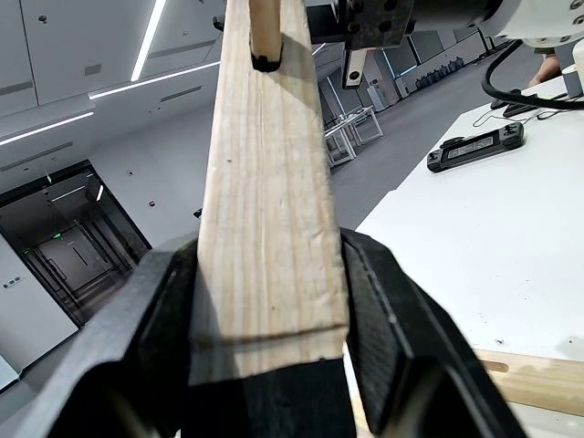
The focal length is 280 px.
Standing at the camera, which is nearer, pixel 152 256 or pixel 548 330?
pixel 152 256

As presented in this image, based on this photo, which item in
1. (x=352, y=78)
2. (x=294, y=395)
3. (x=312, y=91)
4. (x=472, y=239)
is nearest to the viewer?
(x=294, y=395)

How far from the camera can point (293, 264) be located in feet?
0.24

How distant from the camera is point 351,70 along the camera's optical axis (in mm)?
202

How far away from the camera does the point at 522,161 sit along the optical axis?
0.55 metres

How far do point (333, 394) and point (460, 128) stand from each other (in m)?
1.03

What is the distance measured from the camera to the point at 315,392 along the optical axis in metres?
0.06

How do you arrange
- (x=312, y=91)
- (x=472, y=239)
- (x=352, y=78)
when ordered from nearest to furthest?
(x=312, y=91) → (x=352, y=78) → (x=472, y=239)

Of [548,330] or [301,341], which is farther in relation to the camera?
[548,330]

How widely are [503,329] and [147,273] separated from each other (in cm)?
35.4

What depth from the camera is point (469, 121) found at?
0.87 m

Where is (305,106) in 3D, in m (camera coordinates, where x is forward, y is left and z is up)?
(0.100, -0.007, 0.043)

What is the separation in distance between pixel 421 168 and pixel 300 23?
2.572 ft

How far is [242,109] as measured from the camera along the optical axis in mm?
98

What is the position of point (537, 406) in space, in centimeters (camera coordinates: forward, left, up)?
(20.5, -18.9, -13.5)

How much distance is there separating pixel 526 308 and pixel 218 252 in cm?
35.8

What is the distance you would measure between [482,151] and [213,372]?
0.79 metres

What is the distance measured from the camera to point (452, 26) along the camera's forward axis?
0.19 metres

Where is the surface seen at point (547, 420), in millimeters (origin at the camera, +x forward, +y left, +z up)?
(200, -193, -143)

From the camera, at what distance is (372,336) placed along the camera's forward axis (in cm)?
6.2

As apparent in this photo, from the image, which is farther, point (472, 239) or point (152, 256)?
point (472, 239)

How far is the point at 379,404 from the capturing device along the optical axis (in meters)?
0.06
